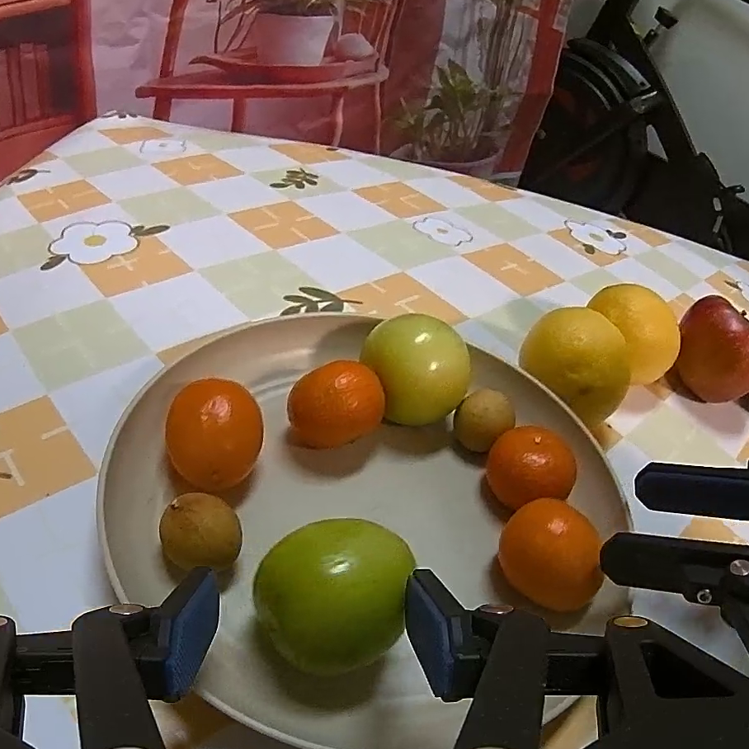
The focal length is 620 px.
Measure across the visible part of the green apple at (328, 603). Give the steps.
Physical span ≈ 4.0 cm
Edges: (316, 674), (343, 518)
Apparent span = √((343 - 316)² + (674 - 518)²) = 158 px
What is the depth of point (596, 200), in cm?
128.0
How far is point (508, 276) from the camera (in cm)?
38.1
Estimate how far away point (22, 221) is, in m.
0.36
